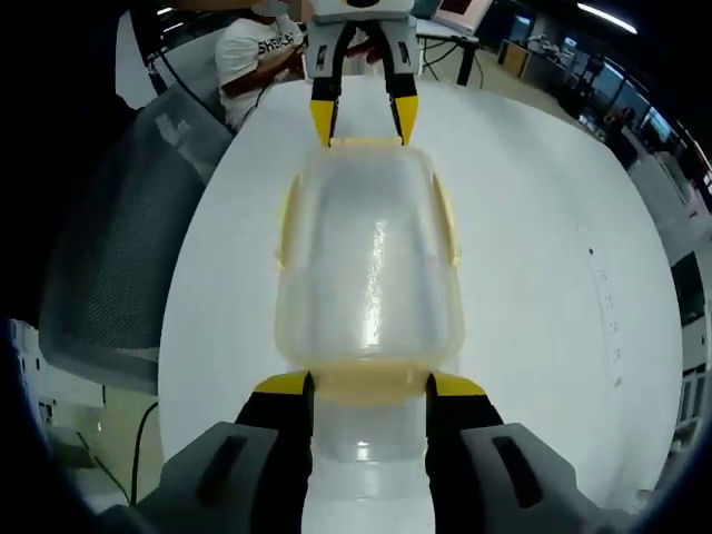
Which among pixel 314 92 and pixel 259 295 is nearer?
pixel 314 92

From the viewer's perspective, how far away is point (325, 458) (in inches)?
6.15

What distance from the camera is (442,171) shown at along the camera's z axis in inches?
11.13

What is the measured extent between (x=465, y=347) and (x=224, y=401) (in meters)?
0.237

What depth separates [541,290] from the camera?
0.215 m

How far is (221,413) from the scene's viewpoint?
0.168 m

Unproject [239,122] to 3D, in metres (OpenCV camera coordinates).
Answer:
(-0.447, -0.533, 0.636)

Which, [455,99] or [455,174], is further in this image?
[455,99]

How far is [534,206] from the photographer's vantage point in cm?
26.4

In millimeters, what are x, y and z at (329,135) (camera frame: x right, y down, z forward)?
(-29, -116, 175)

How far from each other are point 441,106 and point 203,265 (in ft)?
1.609

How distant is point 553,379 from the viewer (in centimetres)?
17.3

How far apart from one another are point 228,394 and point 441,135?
1.463 ft

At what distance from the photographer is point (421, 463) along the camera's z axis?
0.153 metres

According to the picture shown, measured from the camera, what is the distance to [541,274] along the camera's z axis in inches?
8.78

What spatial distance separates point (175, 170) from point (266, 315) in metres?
0.278

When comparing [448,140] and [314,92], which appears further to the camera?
[448,140]
